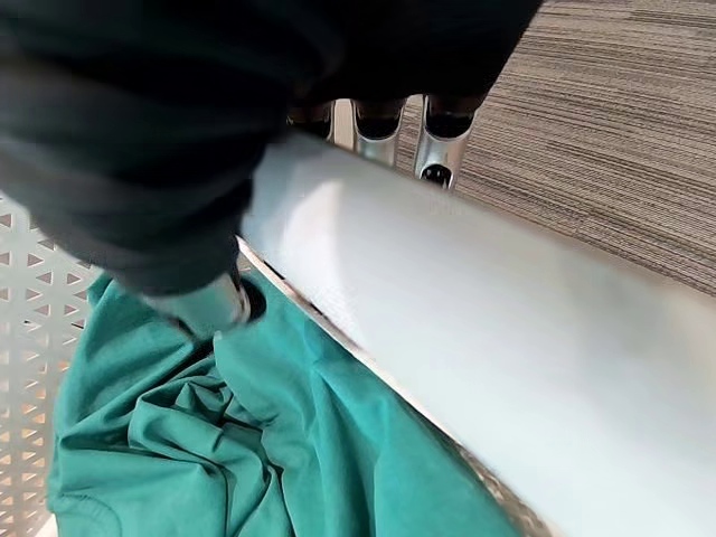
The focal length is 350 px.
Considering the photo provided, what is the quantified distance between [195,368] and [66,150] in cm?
14.8

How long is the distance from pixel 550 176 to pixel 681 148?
18.4 centimetres

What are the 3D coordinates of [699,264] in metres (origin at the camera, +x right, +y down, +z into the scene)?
(0.494, -0.028, 0.486)

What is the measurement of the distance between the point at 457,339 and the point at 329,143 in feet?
0.135

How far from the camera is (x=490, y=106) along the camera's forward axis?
74.3 centimetres

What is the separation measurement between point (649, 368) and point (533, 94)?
2.774 ft

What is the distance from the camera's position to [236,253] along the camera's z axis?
0.075 meters

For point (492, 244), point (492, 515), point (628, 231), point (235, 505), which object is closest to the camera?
point (492, 244)

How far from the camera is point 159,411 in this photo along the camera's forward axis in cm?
16.9

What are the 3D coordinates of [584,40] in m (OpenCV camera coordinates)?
(0.487, -0.488, 0.708)

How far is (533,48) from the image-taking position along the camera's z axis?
2.481 feet

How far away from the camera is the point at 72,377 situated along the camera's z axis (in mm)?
169

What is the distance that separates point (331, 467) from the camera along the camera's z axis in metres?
0.133

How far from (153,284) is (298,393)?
0.345 feet

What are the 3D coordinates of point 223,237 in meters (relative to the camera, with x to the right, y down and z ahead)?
(-0.022, -0.009, 0.067)

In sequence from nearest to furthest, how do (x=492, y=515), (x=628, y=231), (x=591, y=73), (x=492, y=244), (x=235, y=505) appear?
(x=492, y=244), (x=492, y=515), (x=235, y=505), (x=628, y=231), (x=591, y=73)

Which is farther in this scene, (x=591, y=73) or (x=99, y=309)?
(x=591, y=73)

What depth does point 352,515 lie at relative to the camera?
0.409ft

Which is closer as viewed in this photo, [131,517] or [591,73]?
[131,517]

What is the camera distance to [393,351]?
0.207 feet

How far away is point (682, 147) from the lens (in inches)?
21.86

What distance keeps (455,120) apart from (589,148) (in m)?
0.681

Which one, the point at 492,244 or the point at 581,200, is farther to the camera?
the point at 581,200
